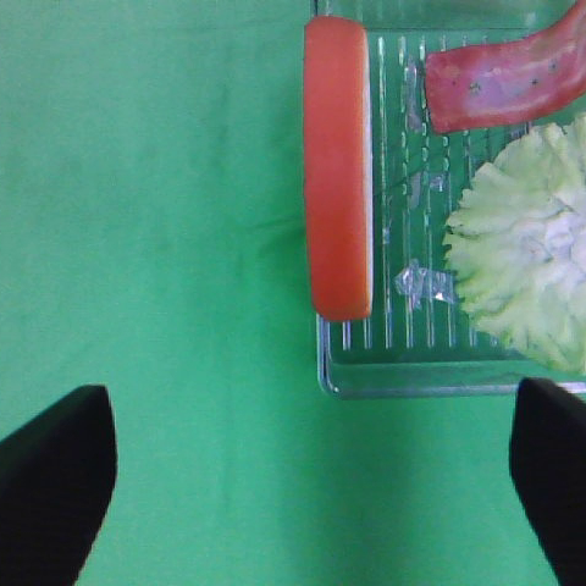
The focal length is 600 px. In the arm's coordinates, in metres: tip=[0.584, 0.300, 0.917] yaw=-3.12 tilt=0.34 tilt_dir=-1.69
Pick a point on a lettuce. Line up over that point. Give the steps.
Lettuce: at (575, 243)
Going straight down, the gripper lands at: (284, 319)
Error right in the image ≈ 0.132 m
Error up in the image ≈ 0.040 m
Image right, in the arm's axes = (cos(yaw), sin(yaw)) = (cos(-3.12), sin(-3.12)) = (-1.000, -0.022)
Image up, in the arm's axes = (-sin(yaw), cos(yaw)) = (0.022, -1.000)
Move = error right * image right + error up * image up = 0.132 * (-1.000, -0.022) + 0.040 * (0.022, -1.000) = (-0.131, -0.043) m
Goal = tip + move = (0.584, 0.300) + (-0.131, -0.043) = (0.453, 0.257) m
Distance to move = sqrt((-0.131)^2 + (-0.043)^2) = 0.138 m
Already lined up (within 0.02 m)? 0.138 >= 0.02, so no
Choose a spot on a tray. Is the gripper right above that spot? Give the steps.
Tray: at (420, 348)
Going straight down, the gripper lands at: (284, 319)
Error right in the image ≈ 0.071 m
Error up in the image ≈ -0.015 m
Image right, in the arm's axes = (cos(yaw), sin(yaw)) = (cos(-3.12), sin(-3.12)) = (-1.000, -0.022)
Image up, in the arm's axes = (-sin(yaw), cos(yaw)) = (0.022, -1.000)
Move = error right * image right + error up * image up = 0.071 * (-1.000, -0.022) + (-0.015) * (0.022, -1.000) = (-0.071, 0.013) m
Goal = tip + move = (0.584, 0.300) + (-0.071, 0.013) = (0.513, 0.313) m
Distance to move = sqrt((-0.071)^2 + 0.013^2) = 0.072 m
Lined up (within 0.02 m)? 0.072 >= 0.02, so no
